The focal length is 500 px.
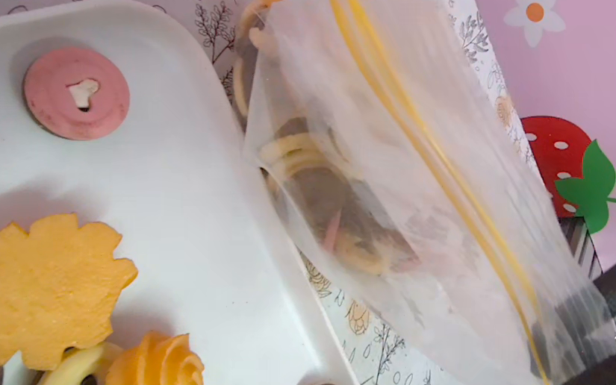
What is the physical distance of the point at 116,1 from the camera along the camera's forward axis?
200 millimetres

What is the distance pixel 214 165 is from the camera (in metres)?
0.230

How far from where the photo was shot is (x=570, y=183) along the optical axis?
52.8 cm

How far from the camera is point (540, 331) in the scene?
131 mm

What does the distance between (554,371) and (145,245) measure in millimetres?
149

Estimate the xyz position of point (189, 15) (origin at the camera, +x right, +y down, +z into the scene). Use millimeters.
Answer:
(-49, -74, 232)

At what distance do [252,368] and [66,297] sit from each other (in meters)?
0.083

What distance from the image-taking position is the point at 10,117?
0.612 ft

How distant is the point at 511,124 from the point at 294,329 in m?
0.293

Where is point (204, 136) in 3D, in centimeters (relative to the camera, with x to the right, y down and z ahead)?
(-4.0, -2.3, 22.7)

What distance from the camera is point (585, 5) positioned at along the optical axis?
41.5 centimetres

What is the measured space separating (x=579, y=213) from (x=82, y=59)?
0.532 meters

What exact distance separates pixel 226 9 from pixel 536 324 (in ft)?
0.619

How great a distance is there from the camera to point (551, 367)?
13.2cm

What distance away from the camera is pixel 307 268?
0.861ft

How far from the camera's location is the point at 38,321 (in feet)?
0.576

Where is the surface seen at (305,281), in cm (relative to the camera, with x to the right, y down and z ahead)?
(0.2, 3.8, 24.4)
